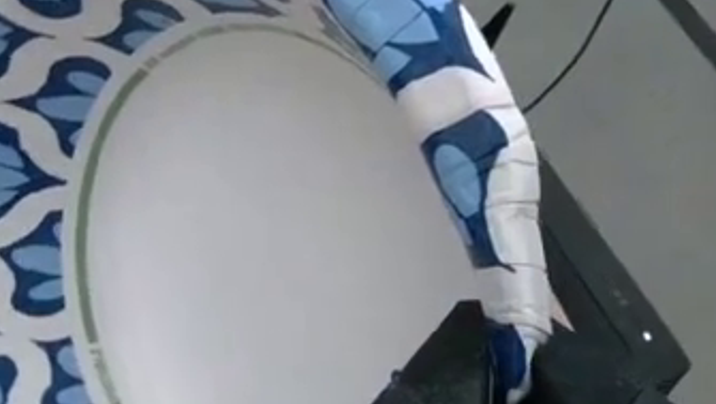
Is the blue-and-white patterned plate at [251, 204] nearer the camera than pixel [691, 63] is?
yes
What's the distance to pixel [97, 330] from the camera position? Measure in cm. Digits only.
17.1
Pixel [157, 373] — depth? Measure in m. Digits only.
0.167
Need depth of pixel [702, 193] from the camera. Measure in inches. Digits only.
52.2
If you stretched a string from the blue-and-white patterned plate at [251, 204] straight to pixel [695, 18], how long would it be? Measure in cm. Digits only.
174.0
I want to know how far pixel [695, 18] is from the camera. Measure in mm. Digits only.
1602
